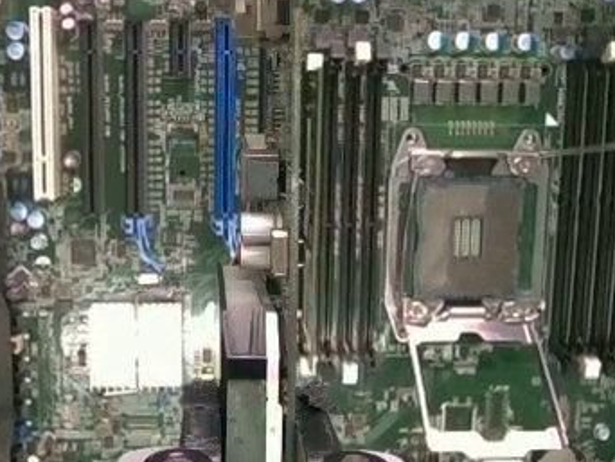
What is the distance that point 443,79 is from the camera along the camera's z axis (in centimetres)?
33.5

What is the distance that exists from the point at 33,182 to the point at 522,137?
231mm

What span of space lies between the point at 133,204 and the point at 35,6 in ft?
0.332

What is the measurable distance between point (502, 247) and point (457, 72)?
0.086 m

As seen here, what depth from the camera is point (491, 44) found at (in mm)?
329

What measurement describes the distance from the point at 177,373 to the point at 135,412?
3.0 centimetres

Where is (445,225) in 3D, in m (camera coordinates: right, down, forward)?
(0.064, -0.003, 0.347)

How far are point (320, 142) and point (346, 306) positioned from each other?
80mm

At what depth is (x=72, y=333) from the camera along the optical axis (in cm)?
33.4

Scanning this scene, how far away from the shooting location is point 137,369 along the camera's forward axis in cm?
33.9

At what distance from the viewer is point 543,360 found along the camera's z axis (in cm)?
33.7

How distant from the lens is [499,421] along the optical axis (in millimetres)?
372

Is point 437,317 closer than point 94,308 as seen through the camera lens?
No

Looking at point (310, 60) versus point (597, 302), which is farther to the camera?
point (597, 302)

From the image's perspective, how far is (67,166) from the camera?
1.036 ft

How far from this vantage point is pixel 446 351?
0.360m

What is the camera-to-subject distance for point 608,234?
35.7 cm

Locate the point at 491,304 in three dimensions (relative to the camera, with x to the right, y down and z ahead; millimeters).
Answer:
(87, 35, 356)

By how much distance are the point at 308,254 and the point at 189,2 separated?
0.130 metres

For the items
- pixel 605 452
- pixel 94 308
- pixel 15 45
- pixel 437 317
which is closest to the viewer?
pixel 15 45

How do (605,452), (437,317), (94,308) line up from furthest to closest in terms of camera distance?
1. (605,452)
2. (437,317)
3. (94,308)

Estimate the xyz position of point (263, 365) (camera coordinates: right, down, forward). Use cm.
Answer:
(-0.8, 2.4, 13.0)

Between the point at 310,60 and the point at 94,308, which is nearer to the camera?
the point at 310,60
